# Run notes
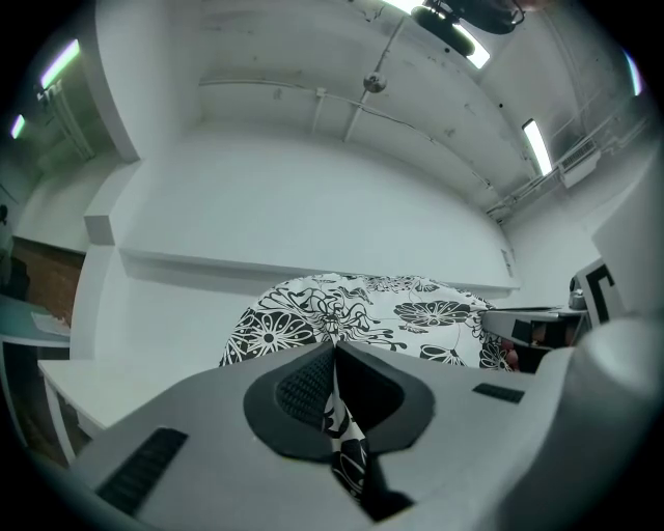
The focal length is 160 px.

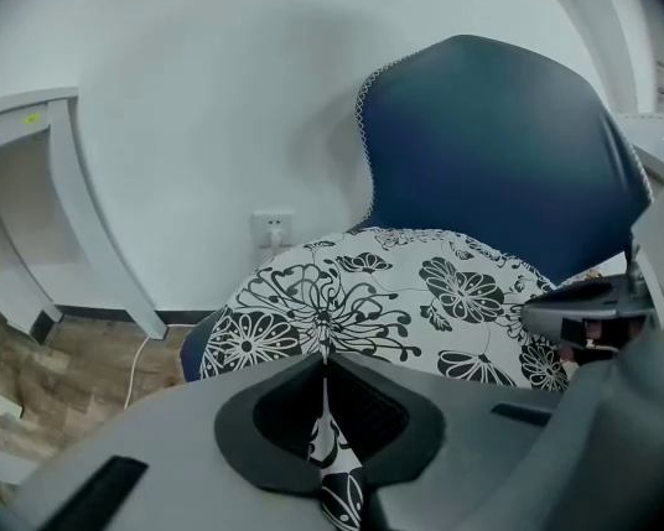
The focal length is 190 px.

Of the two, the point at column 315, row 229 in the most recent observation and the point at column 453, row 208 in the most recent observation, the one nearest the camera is the point at column 453, row 208 in the most recent observation.
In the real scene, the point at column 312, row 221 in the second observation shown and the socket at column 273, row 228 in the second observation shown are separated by 9.0 cm, point to point.
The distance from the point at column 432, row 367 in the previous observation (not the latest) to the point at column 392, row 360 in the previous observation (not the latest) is 2.1 cm.
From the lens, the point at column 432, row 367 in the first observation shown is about 6.2 cm away.
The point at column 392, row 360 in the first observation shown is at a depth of 7.4 cm.
